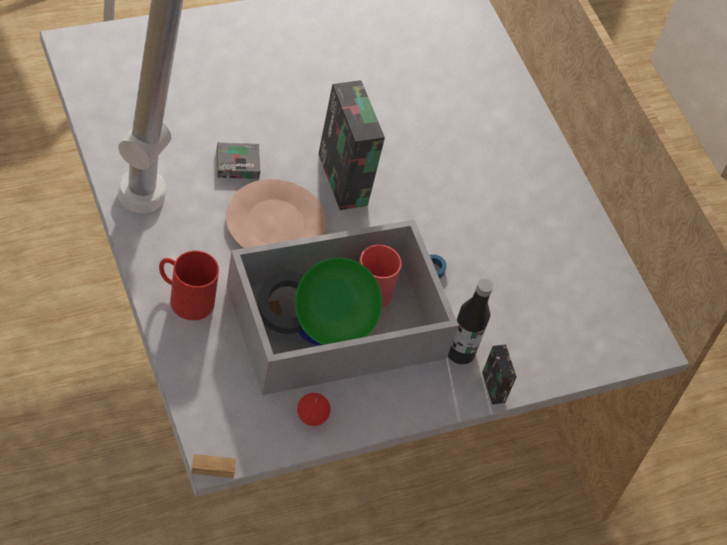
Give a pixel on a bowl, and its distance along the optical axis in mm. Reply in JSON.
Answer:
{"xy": [338, 301], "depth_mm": 3065}

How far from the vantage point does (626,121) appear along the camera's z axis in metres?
3.258

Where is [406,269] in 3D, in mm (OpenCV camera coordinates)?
(88, -7, 3234)

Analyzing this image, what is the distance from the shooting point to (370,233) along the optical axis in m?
3.144

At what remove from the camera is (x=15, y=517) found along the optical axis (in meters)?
3.540

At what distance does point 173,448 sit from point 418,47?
1.090 m

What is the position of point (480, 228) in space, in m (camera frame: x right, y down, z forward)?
(0.248, -0.093, 3.344)

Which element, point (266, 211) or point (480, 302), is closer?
point (480, 302)

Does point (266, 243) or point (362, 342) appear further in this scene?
point (266, 243)

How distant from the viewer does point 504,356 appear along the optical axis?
119.73 inches

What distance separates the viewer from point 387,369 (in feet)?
10.159

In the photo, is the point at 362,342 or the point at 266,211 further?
the point at 266,211

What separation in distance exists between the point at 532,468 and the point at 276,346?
0.986 metres

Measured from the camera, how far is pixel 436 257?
3.256m

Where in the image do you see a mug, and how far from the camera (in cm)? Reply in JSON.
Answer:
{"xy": [192, 284], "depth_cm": 314.4}

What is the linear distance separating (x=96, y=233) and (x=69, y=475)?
69.3 cm

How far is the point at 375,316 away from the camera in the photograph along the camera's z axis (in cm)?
305.5

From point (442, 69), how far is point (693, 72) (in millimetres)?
1171

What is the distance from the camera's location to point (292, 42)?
357.4cm
